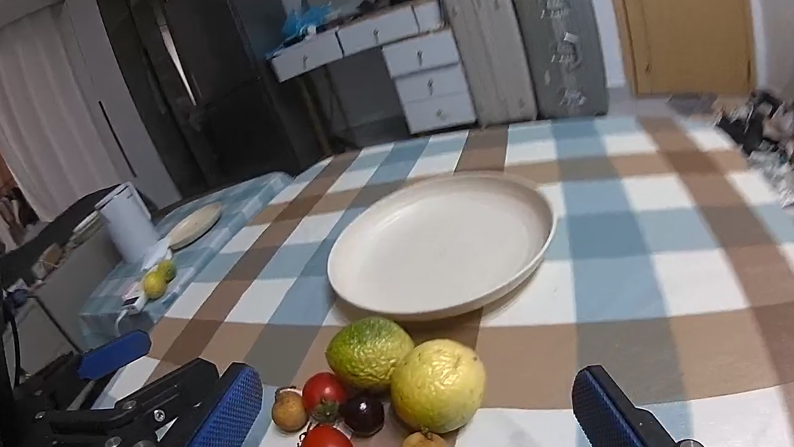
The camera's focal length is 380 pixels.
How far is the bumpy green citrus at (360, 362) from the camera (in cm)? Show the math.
Real size ≈ 4.7 cm
Opposite edges: (346, 387), (386, 319)
Size in pixels = sqrt((386 - 346)^2 + (387 - 319)^2) = 79 px
Depth = focal length * real size / size in pixels = 380 * 4.7 / 79 = 22.6 cm
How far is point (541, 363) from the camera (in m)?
0.21
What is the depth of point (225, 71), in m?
1.79
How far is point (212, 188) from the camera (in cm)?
248.5
